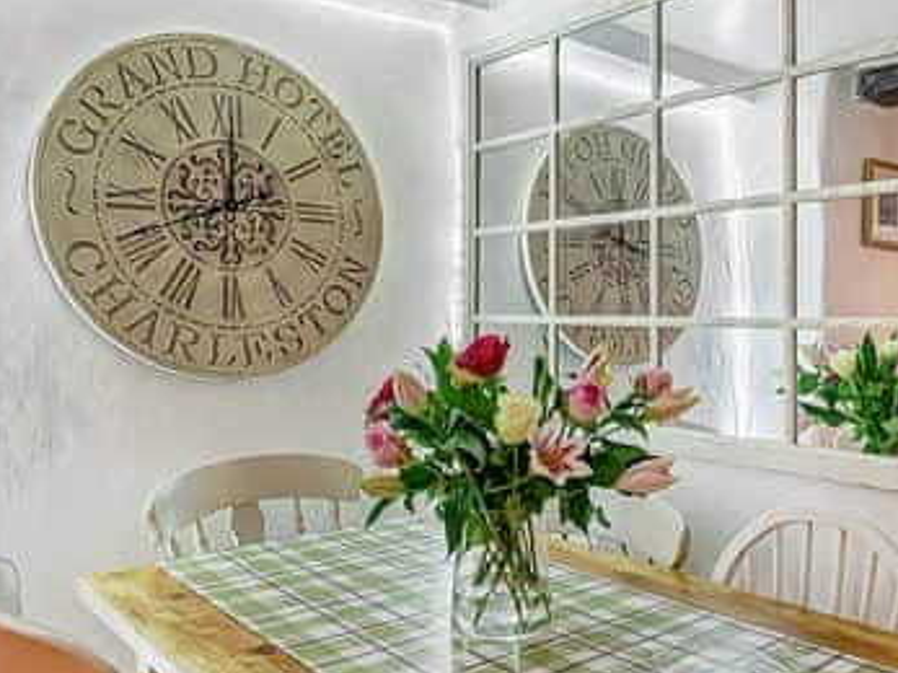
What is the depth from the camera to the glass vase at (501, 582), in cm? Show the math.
Opposite edges: (513, 523), (513, 644)
True size across the view ≈ 18.7 cm
Apparent size = 644 − 523 = 121 px
Focal length ≈ 850 px
Distance = focal length × true size / apparent size = 850 × 18.7 / 121 = 131.4 cm
